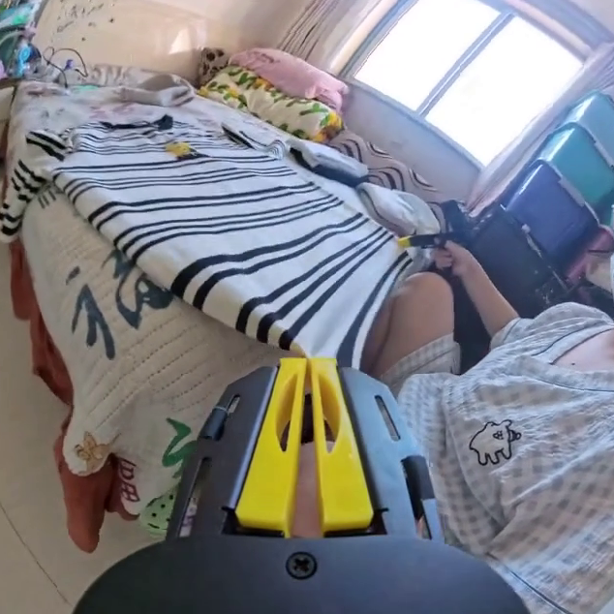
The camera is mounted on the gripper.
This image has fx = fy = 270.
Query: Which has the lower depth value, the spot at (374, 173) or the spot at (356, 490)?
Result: The spot at (356, 490).
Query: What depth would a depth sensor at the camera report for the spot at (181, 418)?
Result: 20.4 cm.
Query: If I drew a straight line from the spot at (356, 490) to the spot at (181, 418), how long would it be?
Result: 19.5 cm.
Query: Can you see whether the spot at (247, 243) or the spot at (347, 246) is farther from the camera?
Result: The spot at (347, 246).
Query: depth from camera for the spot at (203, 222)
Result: 31.9 cm.
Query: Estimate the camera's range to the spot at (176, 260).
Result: 22.7 cm.
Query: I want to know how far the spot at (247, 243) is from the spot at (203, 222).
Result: 6.3 cm.
